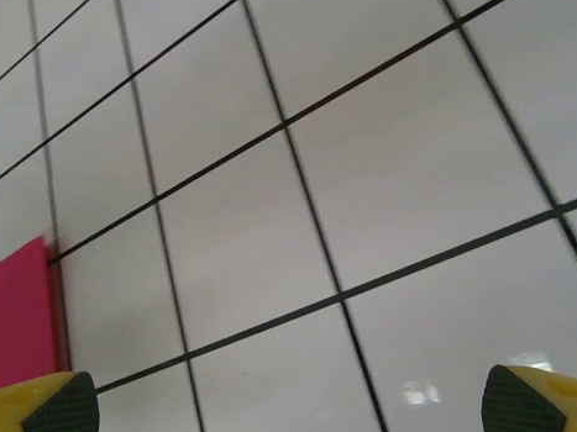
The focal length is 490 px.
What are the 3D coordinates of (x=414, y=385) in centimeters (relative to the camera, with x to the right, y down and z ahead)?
(5.4, 7.3, 21.1)

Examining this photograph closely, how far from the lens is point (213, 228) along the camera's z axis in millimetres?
282

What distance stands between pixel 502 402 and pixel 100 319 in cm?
28.1

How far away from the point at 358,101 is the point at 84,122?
0.724 ft

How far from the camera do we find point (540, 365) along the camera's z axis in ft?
0.621

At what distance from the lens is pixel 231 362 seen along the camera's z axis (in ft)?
0.850

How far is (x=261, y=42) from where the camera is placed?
0.291 meters

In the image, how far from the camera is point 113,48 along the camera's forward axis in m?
0.363

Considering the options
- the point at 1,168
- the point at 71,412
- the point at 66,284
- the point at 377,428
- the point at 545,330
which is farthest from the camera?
the point at 1,168

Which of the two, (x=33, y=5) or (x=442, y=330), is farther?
(x=33, y=5)

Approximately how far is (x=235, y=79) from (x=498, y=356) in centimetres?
20.7

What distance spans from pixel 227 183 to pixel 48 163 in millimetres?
181

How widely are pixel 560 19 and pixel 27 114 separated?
391 millimetres

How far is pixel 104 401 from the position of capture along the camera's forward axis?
0.299 m

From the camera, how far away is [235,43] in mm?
301

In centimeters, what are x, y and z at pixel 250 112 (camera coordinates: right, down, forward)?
(-2.2, -6.0, 28.5)

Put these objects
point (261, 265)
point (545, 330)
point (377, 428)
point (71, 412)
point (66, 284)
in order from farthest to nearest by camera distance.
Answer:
point (66, 284), point (261, 265), point (377, 428), point (545, 330), point (71, 412)

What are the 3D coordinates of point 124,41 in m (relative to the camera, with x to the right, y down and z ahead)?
(-0.122, -0.130, 0.358)

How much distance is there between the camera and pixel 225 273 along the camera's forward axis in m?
0.272

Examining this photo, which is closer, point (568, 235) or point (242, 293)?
point (568, 235)

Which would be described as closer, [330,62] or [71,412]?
[71,412]

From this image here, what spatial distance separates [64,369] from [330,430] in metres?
0.195

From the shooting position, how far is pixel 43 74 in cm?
40.4
